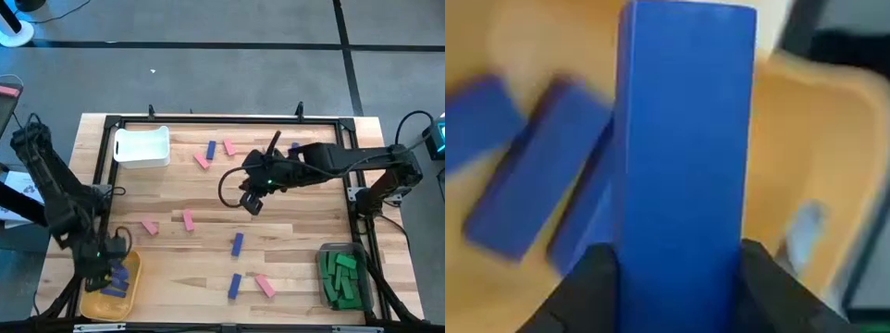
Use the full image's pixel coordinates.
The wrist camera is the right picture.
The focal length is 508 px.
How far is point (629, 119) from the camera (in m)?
0.086
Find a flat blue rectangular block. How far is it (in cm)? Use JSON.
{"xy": [684, 180], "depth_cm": 8.8}
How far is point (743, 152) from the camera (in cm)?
8.9
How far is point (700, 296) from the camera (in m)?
0.091
